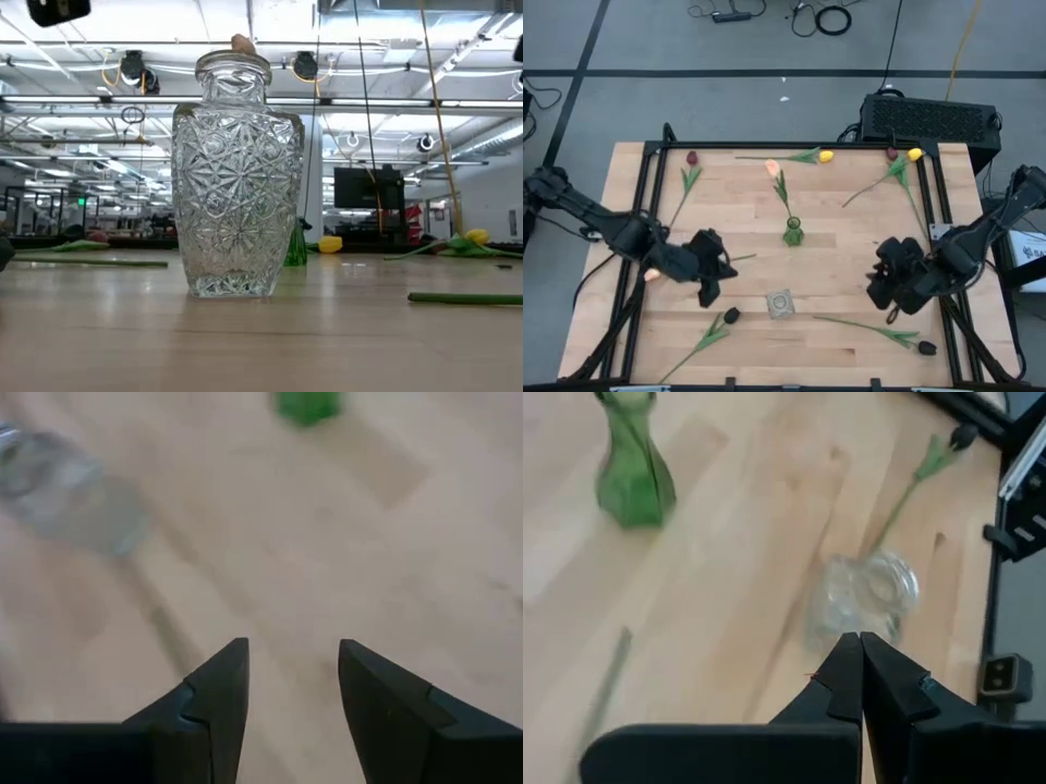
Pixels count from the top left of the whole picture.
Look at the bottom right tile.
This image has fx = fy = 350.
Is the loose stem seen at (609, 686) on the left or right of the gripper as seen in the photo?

Left.

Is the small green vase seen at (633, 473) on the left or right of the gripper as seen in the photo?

Left.

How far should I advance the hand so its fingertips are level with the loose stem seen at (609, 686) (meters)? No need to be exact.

0.13 m.

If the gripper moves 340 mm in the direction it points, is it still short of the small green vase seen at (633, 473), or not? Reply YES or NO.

NO.

